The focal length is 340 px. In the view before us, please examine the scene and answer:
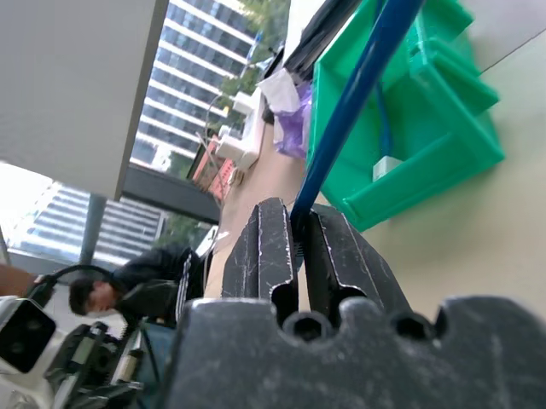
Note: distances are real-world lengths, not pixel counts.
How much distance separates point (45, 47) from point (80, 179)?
19.22 inches

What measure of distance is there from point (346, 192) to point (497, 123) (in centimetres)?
11.0

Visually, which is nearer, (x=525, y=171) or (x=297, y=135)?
(x=525, y=171)

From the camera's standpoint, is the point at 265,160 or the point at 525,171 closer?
the point at 525,171

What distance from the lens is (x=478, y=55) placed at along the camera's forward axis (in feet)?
0.815

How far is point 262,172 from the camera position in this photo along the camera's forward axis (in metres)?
0.623

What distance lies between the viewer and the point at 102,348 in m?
0.271

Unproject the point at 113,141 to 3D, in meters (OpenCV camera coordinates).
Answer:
(-0.502, -0.203, 1.090)

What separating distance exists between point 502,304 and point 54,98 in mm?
1161

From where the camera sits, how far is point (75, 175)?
118.9 cm

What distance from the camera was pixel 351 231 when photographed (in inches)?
3.15

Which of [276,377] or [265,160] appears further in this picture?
[265,160]

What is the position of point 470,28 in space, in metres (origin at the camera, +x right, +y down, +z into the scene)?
(0.160, -0.139, 0.263)

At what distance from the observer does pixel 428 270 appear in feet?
0.741

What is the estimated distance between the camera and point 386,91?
33.7 cm

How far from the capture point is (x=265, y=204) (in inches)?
3.64

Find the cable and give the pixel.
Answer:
(359,85)

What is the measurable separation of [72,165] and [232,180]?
745 mm
